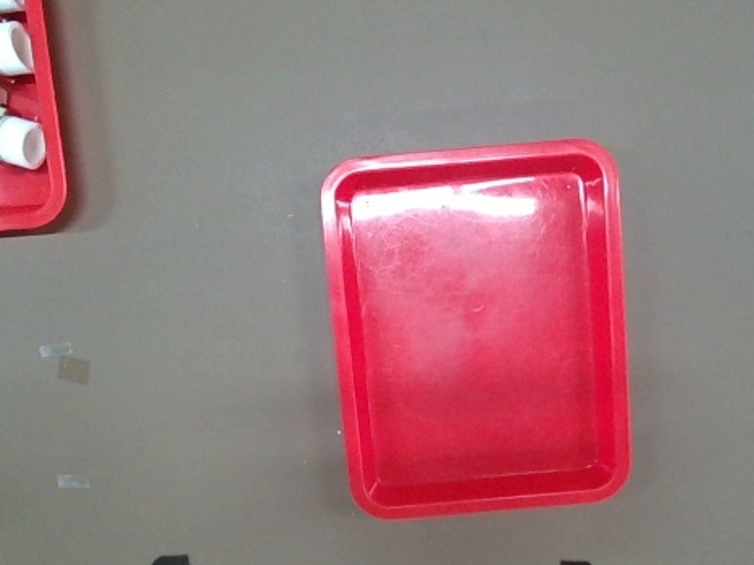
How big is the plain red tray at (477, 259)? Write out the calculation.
Physical size: about 32.8 cm
Edges: (466, 150), (496, 509)
Apparent size = sqrt((496 - 466)^2 + (509 - 150)^2) = 360 px
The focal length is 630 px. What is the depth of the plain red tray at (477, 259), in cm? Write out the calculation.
Distance from the camera = focal length * physical size / apparent size = 630 * 32.8 / 360 = 57.4 cm
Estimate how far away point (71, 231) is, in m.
0.579
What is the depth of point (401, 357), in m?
0.595
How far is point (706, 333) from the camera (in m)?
0.597
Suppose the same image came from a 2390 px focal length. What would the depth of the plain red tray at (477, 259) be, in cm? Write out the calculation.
Distance from the camera = focal length * physical size / apparent size = 2390 * 32.8 / 360 = 217.8 cm
